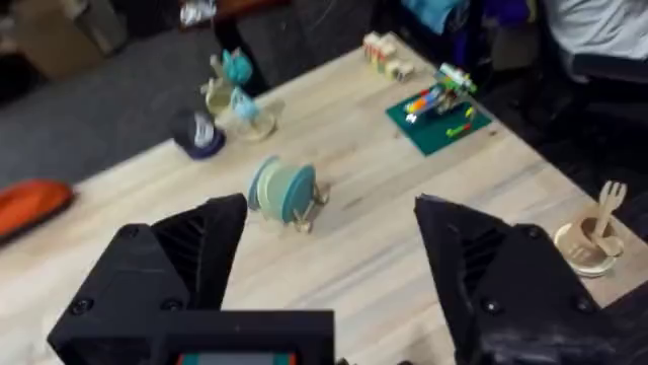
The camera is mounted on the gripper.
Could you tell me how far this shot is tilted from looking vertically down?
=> ~38 degrees
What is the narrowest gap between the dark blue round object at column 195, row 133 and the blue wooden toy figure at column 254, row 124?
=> ~29 mm
